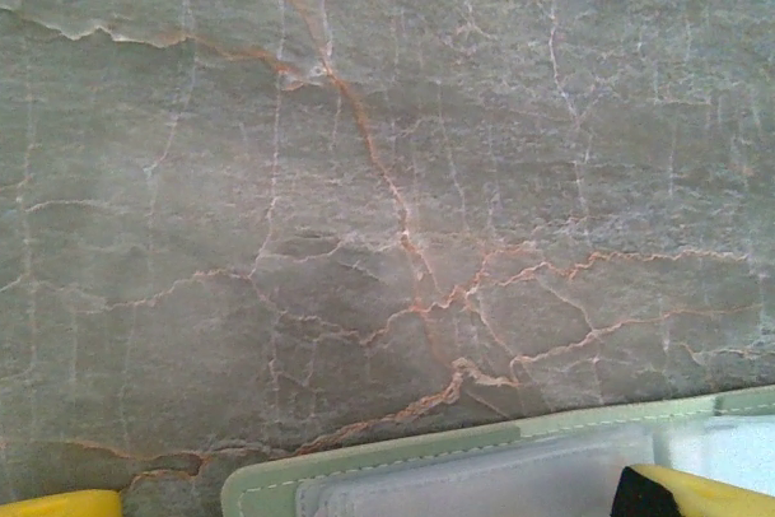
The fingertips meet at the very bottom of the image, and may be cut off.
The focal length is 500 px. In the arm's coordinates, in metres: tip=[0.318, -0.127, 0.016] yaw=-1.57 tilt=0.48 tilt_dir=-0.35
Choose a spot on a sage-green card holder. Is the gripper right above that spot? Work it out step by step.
Sage-green card holder: at (482, 516)
Going straight down, the gripper lands at: (367, 490)
Error right in the image ≈ 0.023 m
Error up in the image ≈ -0.007 m
Image right, in the arm's axes = (cos(yaw), sin(yaw)) = (cos(-1.57), sin(-1.57)) = (0.001, -1.000)
Image up, in the arm's axes = (-sin(yaw), cos(yaw)) = (1.000, 0.001)
Move = error right × image right + error up × image up = 0.023 × (0.001, -1.000) + (-0.007) × (1.000, 0.001) = (-0.007, -0.023) m
Goal = tip + move = (0.318, -0.127) + (-0.007, -0.023) = (0.311, -0.150) m
Distance to move = √((-0.007)² + (-0.023)²) = 0.024 m
Lined up (within 0.02 m)? 0.024 ≥ 0.02, so no
